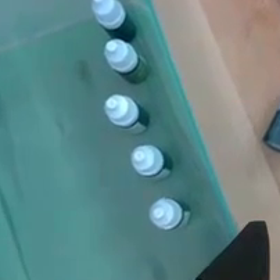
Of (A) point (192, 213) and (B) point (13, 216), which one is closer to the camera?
(A) point (192, 213)

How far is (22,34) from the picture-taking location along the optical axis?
0.350 m

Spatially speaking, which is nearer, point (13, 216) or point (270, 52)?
point (270, 52)

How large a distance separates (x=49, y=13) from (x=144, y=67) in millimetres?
83

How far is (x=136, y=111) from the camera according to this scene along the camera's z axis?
0.289 metres

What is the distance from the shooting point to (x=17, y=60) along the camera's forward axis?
1.143 feet

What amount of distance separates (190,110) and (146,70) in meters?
0.040

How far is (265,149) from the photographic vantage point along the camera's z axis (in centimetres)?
28.9

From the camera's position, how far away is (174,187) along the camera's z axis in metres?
0.301

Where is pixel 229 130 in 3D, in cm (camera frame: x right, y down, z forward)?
(6.0, -0.6, 29.8)

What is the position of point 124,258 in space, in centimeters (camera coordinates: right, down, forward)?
(-0.9, 7.8, 30.2)

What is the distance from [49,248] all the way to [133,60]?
0.136m

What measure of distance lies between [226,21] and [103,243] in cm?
17.1

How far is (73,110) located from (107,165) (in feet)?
0.150

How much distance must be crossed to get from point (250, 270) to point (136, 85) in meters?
0.254

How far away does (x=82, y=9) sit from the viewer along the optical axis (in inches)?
13.39

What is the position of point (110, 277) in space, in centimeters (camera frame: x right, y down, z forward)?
(-1.8, 9.0, 30.3)

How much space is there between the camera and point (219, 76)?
1.004 ft

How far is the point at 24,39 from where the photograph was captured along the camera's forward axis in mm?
349

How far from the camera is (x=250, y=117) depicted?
29.5 centimetres
